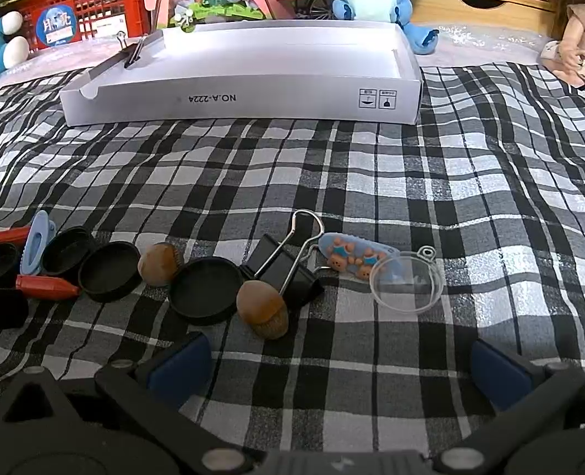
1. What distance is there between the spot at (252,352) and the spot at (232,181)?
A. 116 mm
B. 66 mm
A. 116 mm
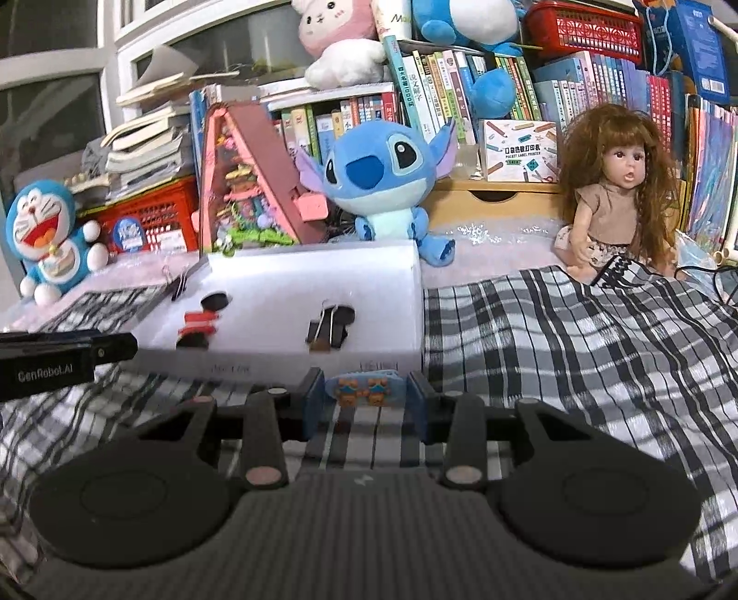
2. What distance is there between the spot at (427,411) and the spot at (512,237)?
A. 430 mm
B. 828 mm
A. 430 mm
